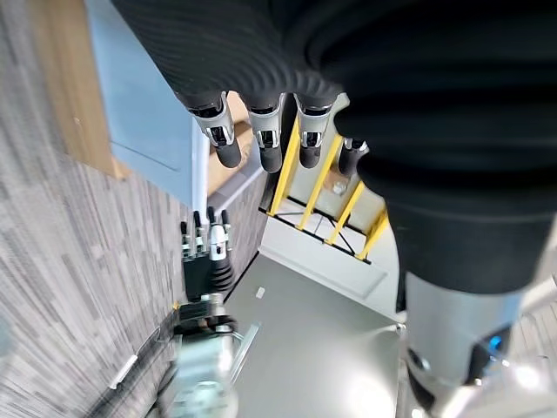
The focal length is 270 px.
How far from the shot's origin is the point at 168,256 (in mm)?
1402

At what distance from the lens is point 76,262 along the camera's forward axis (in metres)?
0.895

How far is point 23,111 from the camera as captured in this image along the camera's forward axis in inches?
23.85

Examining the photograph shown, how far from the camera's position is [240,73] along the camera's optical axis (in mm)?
81

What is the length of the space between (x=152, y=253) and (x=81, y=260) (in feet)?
1.181

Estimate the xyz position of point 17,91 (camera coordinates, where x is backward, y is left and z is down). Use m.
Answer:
(-0.580, 0.573, -0.286)

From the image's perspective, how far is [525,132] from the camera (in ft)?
0.147

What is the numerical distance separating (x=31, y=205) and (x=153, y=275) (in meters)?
0.714

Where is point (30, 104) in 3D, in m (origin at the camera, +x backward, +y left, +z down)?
(-0.611, 0.573, -0.271)

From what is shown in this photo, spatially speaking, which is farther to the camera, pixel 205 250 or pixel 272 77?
pixel 205 250

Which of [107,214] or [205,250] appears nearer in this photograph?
[205,250]

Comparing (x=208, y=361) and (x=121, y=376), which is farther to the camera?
(x=121, y=376)

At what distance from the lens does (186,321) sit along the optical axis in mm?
335

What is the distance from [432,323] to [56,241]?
1015 mm

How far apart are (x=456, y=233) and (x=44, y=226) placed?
0.985 m

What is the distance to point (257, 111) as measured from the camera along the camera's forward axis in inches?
5.66

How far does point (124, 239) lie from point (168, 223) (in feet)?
0.808

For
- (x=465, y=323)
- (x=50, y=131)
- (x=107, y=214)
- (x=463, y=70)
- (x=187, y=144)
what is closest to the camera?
(x=463, y=70)

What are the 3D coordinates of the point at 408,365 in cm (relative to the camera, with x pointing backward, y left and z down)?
(-8.5, -3.8, 4.4)

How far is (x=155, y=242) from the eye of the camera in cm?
124.8

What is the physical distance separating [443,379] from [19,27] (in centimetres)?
85.6

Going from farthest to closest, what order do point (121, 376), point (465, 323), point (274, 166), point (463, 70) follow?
point (121, 376), point (274, 166), point (465, 323), point (463, 70)

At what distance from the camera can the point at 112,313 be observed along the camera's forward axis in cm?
117.5
